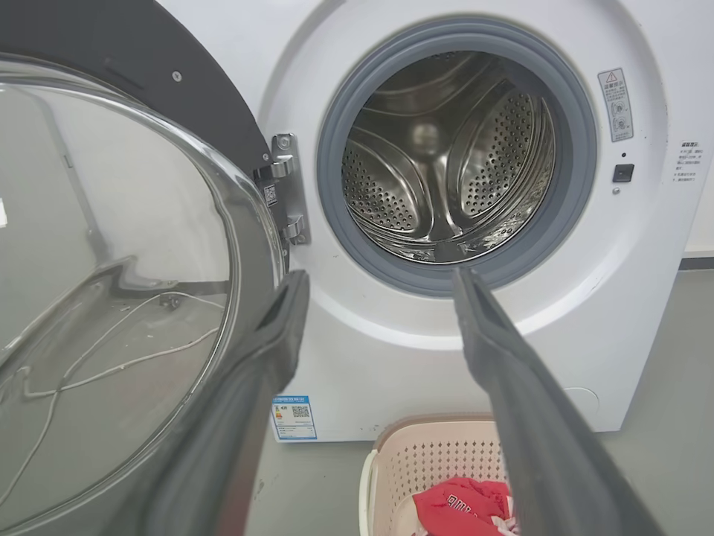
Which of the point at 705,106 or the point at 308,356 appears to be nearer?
the point at 705,106

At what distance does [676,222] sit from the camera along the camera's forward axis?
1.351 feet

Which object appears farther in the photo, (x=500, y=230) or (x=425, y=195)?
(x=425, y=195)

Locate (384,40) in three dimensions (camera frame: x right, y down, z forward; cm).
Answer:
(2.9, -24.5, 38.2)

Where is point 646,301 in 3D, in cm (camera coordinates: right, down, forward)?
(40.2, 4.8, 46.8)

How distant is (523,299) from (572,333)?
8.9 cm

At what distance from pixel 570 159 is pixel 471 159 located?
388mm

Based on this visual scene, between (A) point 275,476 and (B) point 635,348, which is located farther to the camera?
(A) point 275,476

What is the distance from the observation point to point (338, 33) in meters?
0.382

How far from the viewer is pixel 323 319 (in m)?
0.529

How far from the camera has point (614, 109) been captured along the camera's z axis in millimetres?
380

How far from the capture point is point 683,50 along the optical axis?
330 mm

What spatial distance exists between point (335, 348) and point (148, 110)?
0.385 m

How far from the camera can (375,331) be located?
0.538 metres

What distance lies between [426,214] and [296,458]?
0.570m

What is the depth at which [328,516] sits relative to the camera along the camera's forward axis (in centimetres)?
56.8

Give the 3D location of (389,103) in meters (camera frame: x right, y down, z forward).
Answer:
(0.065, -0.337, 0.733)

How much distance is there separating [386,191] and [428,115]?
184 mm

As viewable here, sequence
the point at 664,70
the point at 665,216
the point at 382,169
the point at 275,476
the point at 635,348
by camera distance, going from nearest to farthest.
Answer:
the point at 664,70 → the point at 665,216 → the point at 635,348 → the point at 275,476 → the point at 382,169

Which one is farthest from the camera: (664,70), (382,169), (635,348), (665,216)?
(382,169)

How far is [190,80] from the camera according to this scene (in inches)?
11.87

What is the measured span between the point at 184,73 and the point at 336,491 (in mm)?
612

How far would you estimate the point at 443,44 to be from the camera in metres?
0.374
